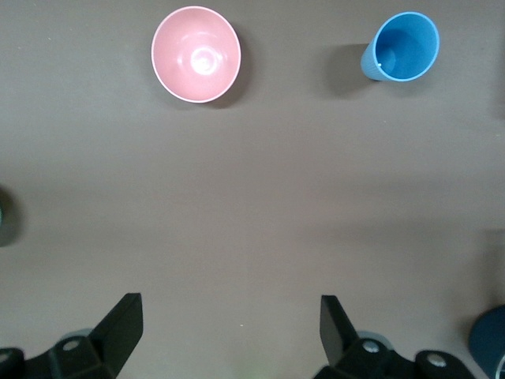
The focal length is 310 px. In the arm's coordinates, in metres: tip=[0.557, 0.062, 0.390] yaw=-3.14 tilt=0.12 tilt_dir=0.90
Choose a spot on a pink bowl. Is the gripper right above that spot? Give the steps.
Pink bowl: at (195, 49)
Going straight down, the gripper lands at: (262, 178)
Error right in the picture ≈ -0.108 m
Error up in the picture ≈ 0.216 m
Picture right, in the arm's axes = (cos(yaw), sin(yaw)) = (cos(-3.14), sin(-3.14)) = (-1.000, -0.002)
Picture up, in the arm's axes = (-sin(yaw), cos(yaw)) = (0.002, -1.000)
Move = error right × picture right + error up × picture up = -0.108 × (-1.000, -0.002) + 0.216 × (0.002, -1.000) = (0.108, -0.216) m
Goal = tip + move = (0.557, 0.062) + (0.108, -0.216) = (0.665, -0.154) m
Length of the move = √(0.108² + (-0.216)²) = 0.241 m
Lined up (within 0.02 m)? 0.241 ≥ 0.02, so no
